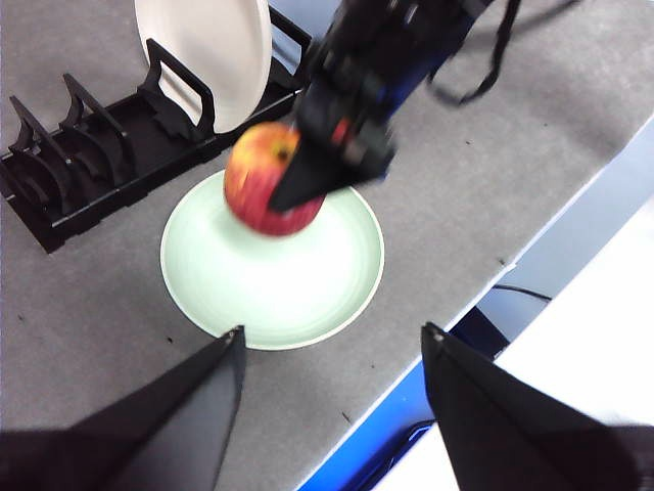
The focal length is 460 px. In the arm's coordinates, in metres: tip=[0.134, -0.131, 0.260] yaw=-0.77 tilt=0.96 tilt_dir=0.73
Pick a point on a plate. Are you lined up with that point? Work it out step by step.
Plate: pixel (271, 261)
Where the gripper would land, going straight down: (305, 479)
Error right in the image: about -0.038 m
Error up in the image: about 0.183 m
Image right, in the arm's axes = (cos(yaw), sin(yaw)) = (cos(-0.77), sin(-0.77)) = (0.718, -0.696)
Image up, in the arm's axes = (-sin(yaw), cos(yaw)) = (0.696, 0.718)
Move = error right * image right + error up * image up = -0.038 * (0.718, -0.696) + 0.183 * (0.696, 0.718) = (0.100, 0.158) m
Goal = tip + move = (0.134, -0.131) + (0.100, 0.158) = (0.234, 0.027) m
Distance to move = sqrt(0.100^2 + 0.158^2) = 0.187 m
Lined up (within 0.02 m)? 0.187 >= 0.02, so no
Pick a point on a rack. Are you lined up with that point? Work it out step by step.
Rack: pixel (103, 154)
Where the gripper would land, going straight down: (305, 479)
Error right in the image: about -0.208 m
Error up in the image: about 0.282 m
Image right, in the arm's axes = (cos(yaw), sin(yaw)) = (cos(-0.77), sin(-0.77)) = (0.718, -0.696)
Image up, in the arm's axes = (-sin(yaw), cos(yaw)) = (0.696, 0.718)
Move = error right * image right + error up * image up = -0.208 * (0.718, -0.696) + 0.282 * (0.696, 0.718) = (0.047, 0.347) m
Goal = tip + move = (0.134, -0.131) + (0.047, 0.347) = (0.181, 0.216) m
Distance to move = sqrt(0.047^2 + 0.347^2) = 0.350 m
Lined up (within 0.02 m)? 0.350 >= 0.02, so no
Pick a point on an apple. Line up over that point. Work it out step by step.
Apple: pixel (268, 184)
Where the gripper would land, going straight down: (305, 479)
Error right in the image: about -0.033 m
Error up in the image: about 0.146 m
Image right, in the arm's axes = (cos(yaw), sin(yaw)) = (cos(-0.77), sin(-0.77)) = (0.718, -0.696)
Image up, in the arm's axes = (-sin(yaw), cos(yaw)) = (0.696, 0.718)
Move = error right * image right + error up * image up = -0.033 * (0.718, -0.696) + 0.146 * (0.696, 0.718) = (0.078, 0.128) m
Goal = tip + move = (0.134, -0.131) + (0.078, 0.128) = (0.212, -0.003) m
Distance to move = sqrt(0.078^2 + 0.128^2) = 0.150 m
Lined up before moving (within 0.02 m)? 0.150 >= 0.02, so no
